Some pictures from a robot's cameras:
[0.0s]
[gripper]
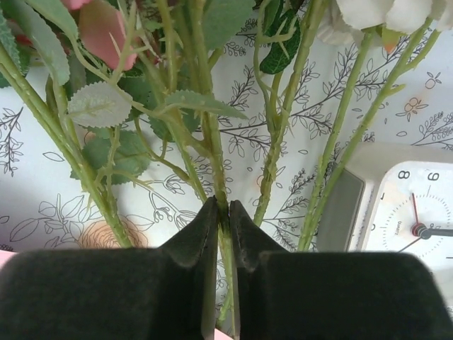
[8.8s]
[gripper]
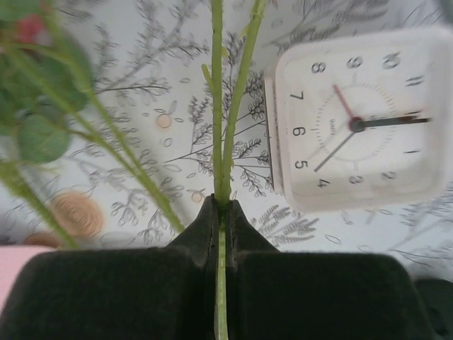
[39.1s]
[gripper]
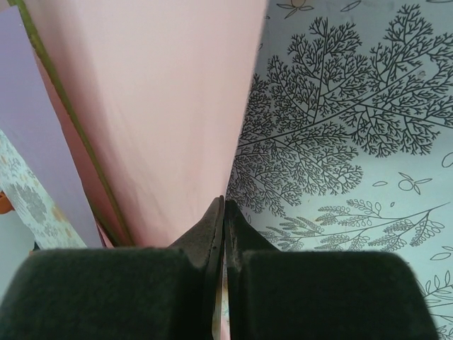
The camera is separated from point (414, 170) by 5 in.
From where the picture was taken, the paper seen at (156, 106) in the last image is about 8 in away.
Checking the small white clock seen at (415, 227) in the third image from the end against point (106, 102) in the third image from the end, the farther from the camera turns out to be the small white clock seen at (415, 227) in the third image from the end.
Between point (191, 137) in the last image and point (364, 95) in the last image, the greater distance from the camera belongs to point (191, 137) in the last image.
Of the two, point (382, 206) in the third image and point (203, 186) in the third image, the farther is point (203, 186) in the third image.
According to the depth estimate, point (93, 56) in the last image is 8 in from the camera.
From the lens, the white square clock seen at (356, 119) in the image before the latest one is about 5 in away.
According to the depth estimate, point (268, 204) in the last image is 7 in from the camera.
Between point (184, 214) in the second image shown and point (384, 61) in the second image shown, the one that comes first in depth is point (384, 61) in the second image shown.
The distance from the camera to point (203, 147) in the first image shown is 5 in.
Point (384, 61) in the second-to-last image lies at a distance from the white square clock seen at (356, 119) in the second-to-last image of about 1 in.
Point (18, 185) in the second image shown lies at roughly 7 in from the camera.
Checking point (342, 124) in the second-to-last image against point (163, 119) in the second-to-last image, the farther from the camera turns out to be point (163, 119) in the second-to-last image.
